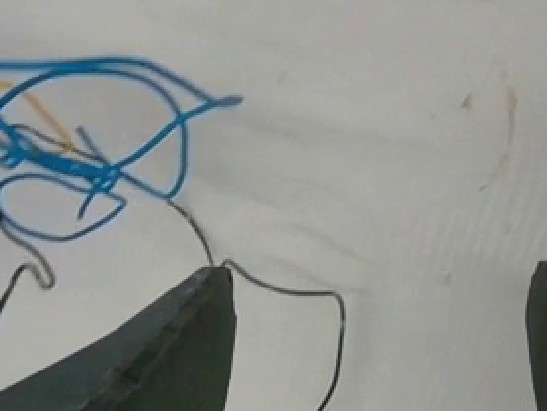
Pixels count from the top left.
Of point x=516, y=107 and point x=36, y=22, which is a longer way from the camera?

point x=36, y=22

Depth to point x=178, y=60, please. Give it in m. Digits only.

0.363

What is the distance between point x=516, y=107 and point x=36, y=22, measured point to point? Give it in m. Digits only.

0.243

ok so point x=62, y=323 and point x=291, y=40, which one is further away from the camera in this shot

point x=62, y=323

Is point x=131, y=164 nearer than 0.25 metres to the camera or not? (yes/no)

No.

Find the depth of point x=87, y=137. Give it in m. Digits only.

0.387

